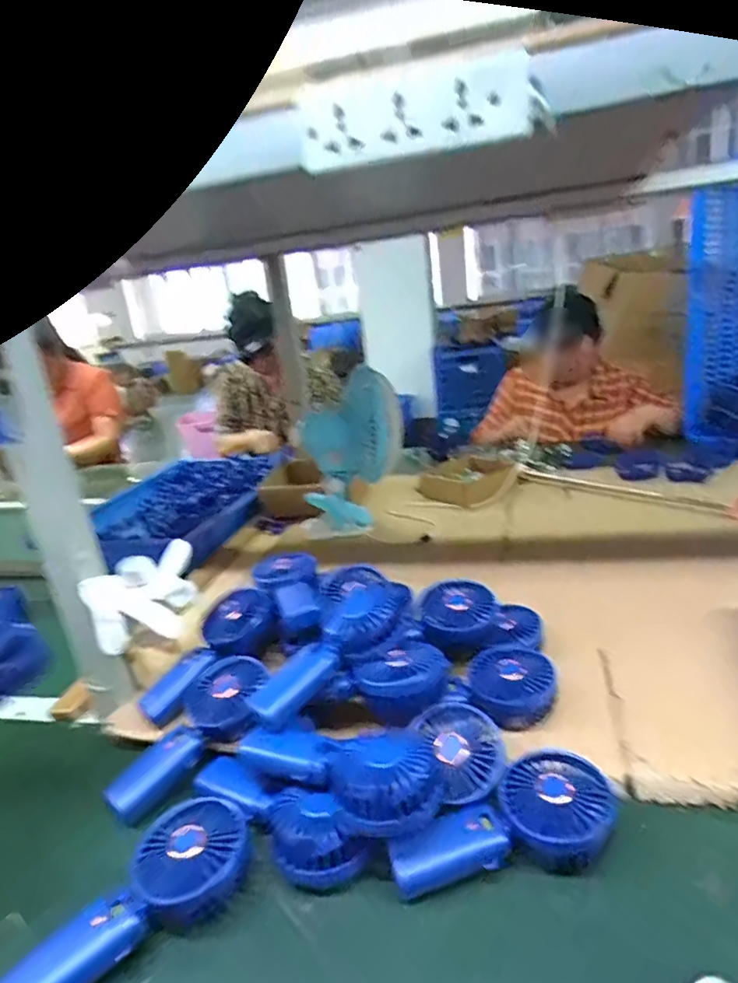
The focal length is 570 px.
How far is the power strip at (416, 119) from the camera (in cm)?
41.2
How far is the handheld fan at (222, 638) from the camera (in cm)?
65.7
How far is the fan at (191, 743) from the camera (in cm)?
57.2
